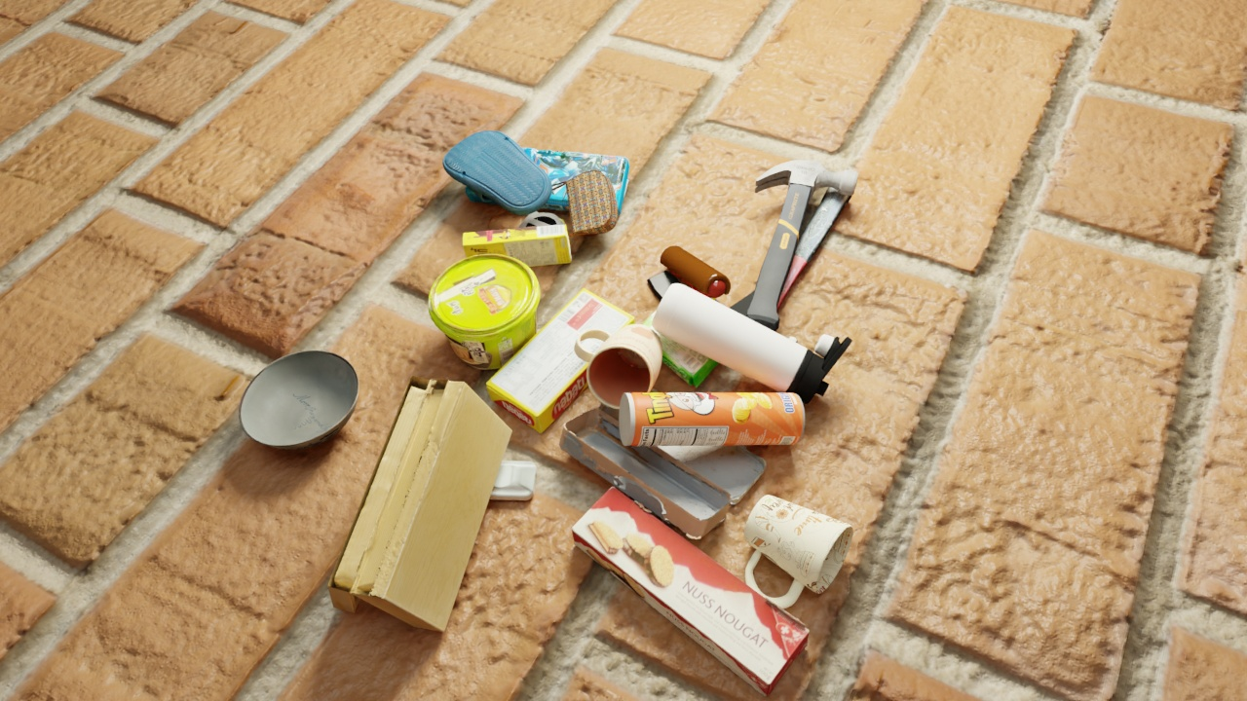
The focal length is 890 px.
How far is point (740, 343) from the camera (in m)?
1.08
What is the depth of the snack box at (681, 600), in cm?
96.9
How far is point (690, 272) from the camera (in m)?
1.20
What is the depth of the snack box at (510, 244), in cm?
128.8
